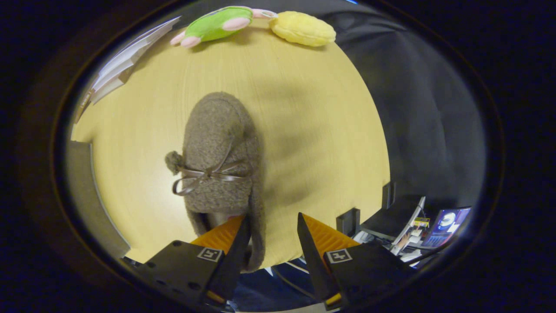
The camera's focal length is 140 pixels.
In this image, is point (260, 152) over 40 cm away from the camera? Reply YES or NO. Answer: NO
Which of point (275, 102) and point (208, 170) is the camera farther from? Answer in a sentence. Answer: That's point (275, 102).
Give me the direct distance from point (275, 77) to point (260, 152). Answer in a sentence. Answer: It comes to 16.1 cm.
